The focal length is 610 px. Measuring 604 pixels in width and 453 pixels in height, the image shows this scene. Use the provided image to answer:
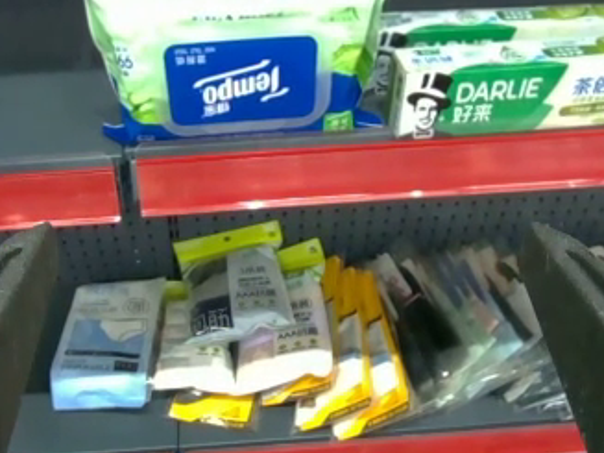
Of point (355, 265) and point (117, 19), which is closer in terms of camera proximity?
point (117, 19)

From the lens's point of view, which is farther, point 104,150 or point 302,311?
point 302,311

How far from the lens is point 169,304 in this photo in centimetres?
81.9

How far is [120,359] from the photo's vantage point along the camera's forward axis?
2.416ft

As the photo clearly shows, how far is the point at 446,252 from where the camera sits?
0.938 metres

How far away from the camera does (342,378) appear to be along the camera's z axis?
2.390 feet

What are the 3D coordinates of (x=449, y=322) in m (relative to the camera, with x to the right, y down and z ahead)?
(0.190, 0.127, 0.823)

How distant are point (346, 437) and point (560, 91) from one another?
18.00 inches

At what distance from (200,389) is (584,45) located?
538mm

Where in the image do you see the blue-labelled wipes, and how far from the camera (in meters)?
[231, 45], 0.366 meters

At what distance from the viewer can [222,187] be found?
411mm

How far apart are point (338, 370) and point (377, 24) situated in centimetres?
45.4

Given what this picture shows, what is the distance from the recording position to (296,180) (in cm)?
41.7

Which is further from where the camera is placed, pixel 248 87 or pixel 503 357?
pixel 503 357

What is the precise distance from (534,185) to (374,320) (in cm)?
40.1

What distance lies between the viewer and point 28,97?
47.3 centimetres

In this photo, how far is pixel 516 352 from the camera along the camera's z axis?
794mm

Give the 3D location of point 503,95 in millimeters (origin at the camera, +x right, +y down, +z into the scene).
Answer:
(129, -85, 422)
